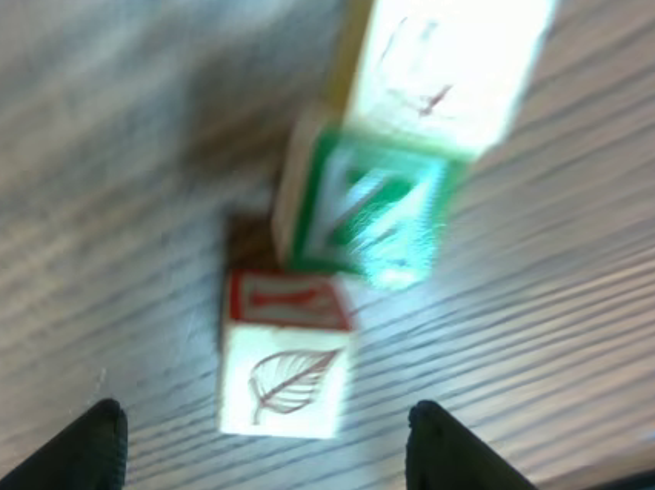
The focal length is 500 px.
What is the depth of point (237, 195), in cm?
13.0
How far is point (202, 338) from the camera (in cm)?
14.5
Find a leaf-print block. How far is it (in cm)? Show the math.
Pixel: (288, 337)
Edge pixels: (224, 351), (351, 358)
Size in the image = sqrt((351 - 224)**2 + (358 - 351)**2) = 127 px
Real size ~ 2.9 cm
Depth = focal length * real size / size in the image = 500 * 2.9 / 127 = 11.4 cm
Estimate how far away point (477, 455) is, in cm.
7.1
